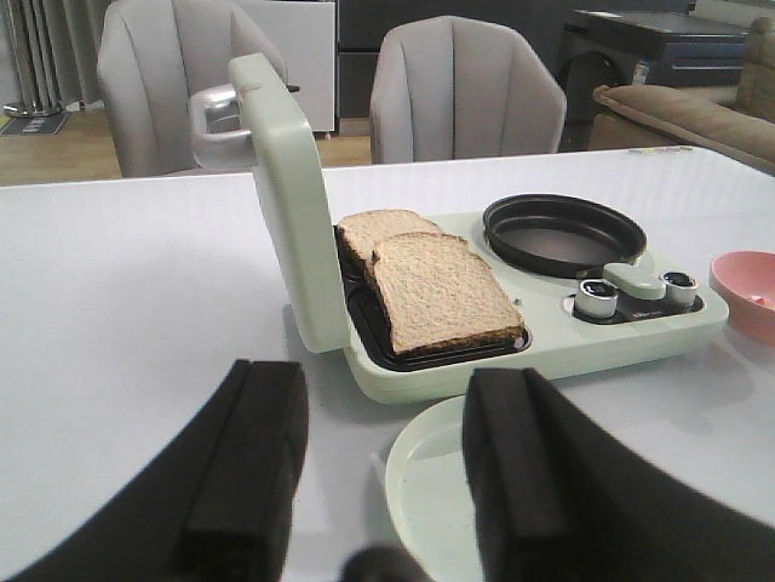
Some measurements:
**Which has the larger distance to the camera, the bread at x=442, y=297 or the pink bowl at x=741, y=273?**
The pink bowl.

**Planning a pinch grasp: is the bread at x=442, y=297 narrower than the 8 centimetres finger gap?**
No.

